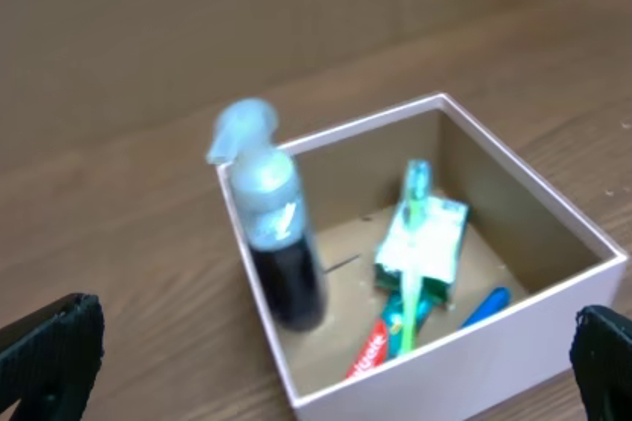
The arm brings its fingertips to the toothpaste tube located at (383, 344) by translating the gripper 1.2 inches right, 7.0 inches down and 6.2 inches forward.
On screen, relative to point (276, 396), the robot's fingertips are higher.
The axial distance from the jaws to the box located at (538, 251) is 7.9 inches.
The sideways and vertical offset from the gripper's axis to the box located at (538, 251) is 5.5 inches right and 5.5 inches down.
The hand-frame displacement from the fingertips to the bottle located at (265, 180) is 1.6 inches left, 2.9 inches down and 7.3 inches forward.
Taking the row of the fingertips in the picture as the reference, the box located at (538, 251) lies above it.
